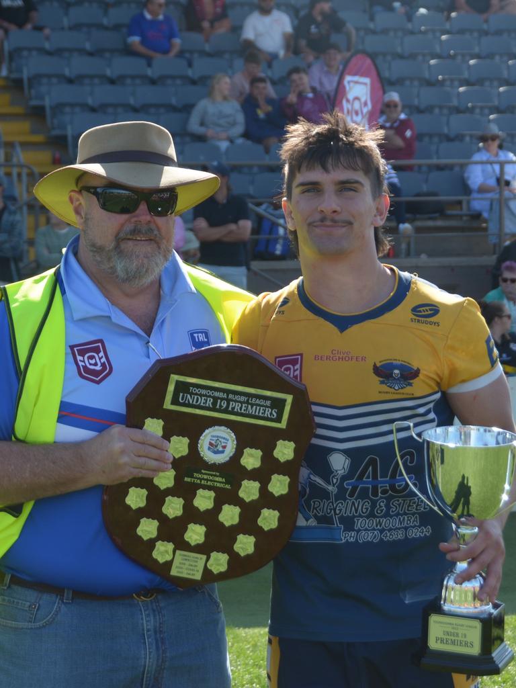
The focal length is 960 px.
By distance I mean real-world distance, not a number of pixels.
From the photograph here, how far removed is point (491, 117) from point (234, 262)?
19.0 ft

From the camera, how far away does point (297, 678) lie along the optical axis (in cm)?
245

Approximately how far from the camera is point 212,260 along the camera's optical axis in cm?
816

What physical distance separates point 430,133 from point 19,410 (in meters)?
10.7

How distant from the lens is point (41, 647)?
2.35 metres

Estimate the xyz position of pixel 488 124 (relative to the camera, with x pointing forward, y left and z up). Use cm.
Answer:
(1152, -277, 263)

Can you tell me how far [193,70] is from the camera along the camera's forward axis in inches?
472

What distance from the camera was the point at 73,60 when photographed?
1170cm

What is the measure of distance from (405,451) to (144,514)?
68cm

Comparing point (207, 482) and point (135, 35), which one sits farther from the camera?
point (135, 35)

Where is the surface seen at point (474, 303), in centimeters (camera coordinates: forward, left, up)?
(252, -57, 11)

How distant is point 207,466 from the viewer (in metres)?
2.41

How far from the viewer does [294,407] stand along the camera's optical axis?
237 cm

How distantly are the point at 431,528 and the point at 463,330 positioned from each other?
525 mm

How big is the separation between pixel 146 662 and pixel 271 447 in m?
0.63

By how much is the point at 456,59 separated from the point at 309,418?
12.5 metres

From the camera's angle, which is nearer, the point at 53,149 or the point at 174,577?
the point at 174,577

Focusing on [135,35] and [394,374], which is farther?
[135,35]

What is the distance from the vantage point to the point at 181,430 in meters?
2.38

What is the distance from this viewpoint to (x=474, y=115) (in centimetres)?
1265

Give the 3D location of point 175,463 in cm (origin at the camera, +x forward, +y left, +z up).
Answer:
(239, 21, -30)
